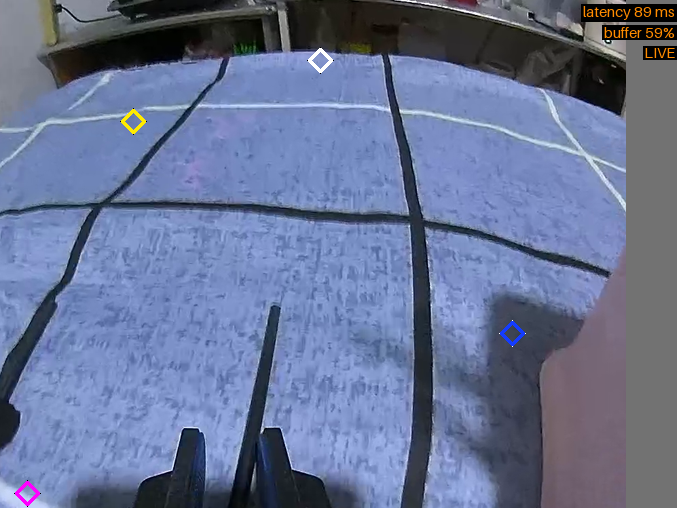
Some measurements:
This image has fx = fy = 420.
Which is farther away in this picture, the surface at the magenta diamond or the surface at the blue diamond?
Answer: Of the surface at the magenta diamond and the surface at the blue diamond, the one sitting further away is the surface at the blue diamond.
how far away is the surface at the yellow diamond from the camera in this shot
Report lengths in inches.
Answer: The depth of the surface at the yellow diamond is 12.3 inches.
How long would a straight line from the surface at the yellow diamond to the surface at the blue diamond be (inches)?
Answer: Measured in 3D, the distance from the surface at the yellow diamond to the surface at the blue diamond is 12.2 inches.
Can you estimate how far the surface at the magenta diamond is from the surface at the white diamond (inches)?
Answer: Measured point to point, the surface at the white diamond and the surface at the magenta diamond are 16.7 inches apart.
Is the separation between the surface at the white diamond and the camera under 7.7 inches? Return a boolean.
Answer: false
